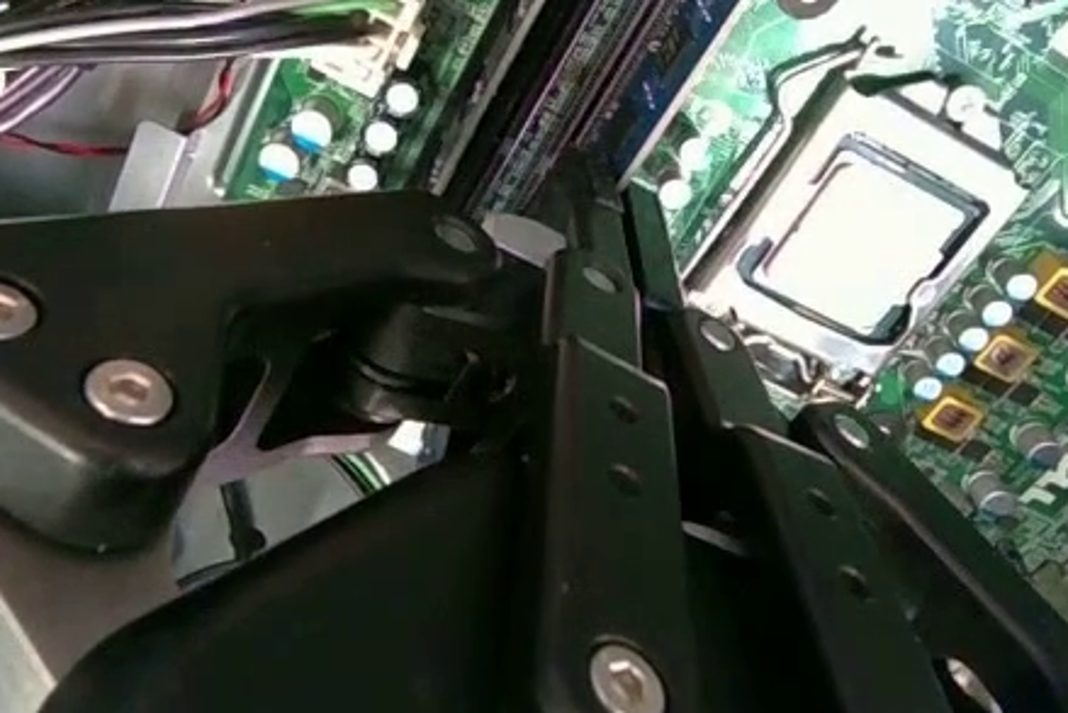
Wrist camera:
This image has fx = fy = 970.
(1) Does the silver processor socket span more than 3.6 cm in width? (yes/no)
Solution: Yes
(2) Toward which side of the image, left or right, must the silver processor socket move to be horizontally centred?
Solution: Left
